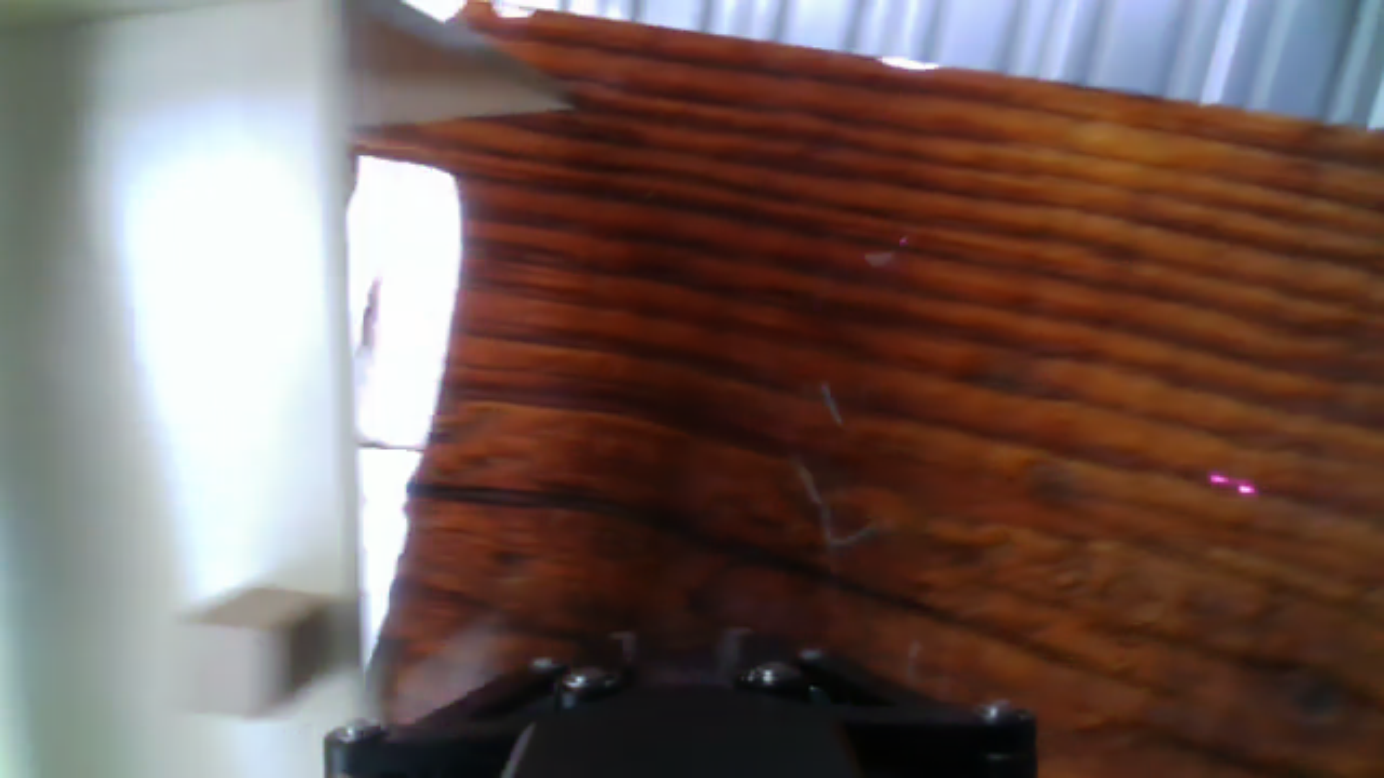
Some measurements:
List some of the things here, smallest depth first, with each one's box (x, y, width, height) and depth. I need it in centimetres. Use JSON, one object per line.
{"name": "small wooden block", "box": [184, 588, 149, 127], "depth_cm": 28.4}
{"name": "white cabinet", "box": [0, 0, 361, 778], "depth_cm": 31.8}

